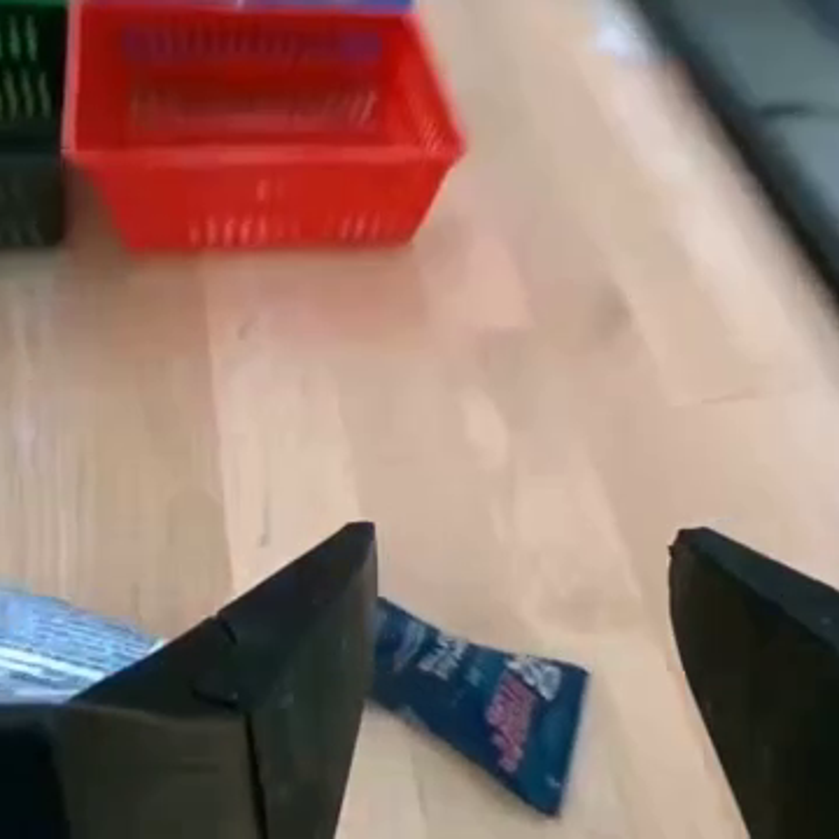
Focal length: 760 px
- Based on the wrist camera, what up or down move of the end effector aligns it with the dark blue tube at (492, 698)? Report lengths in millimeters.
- Down by 99 mm.
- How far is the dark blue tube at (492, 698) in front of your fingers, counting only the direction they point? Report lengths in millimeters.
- Approximately 86 mm.
